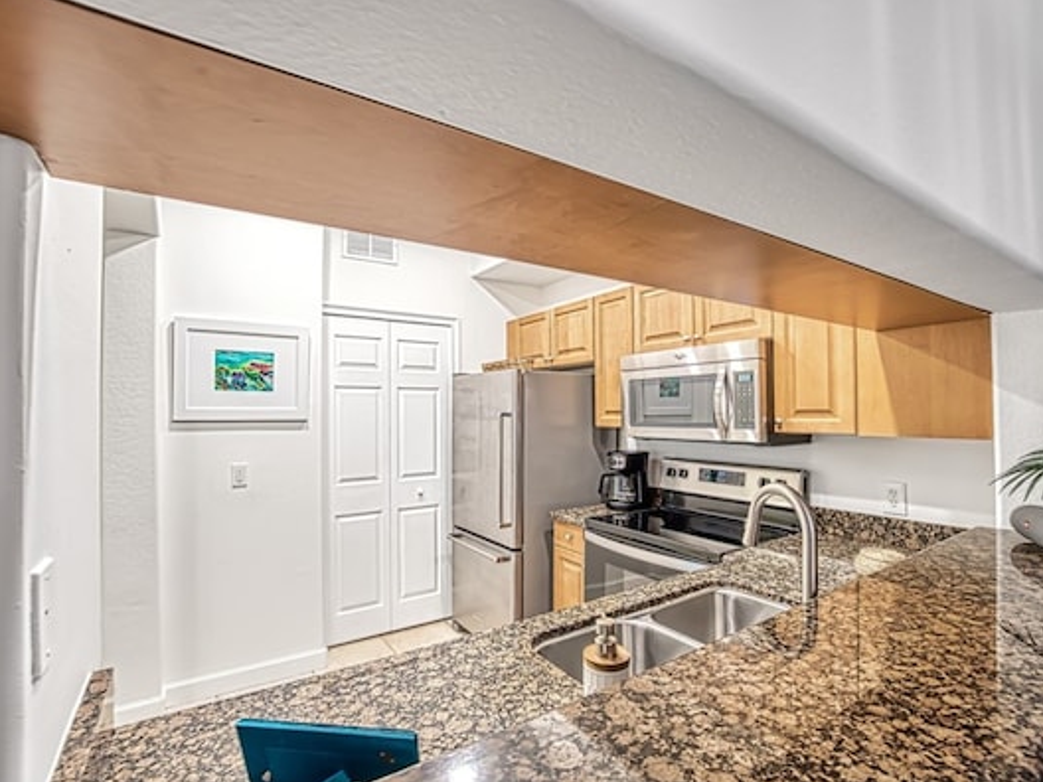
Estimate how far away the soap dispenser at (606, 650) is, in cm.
93.1
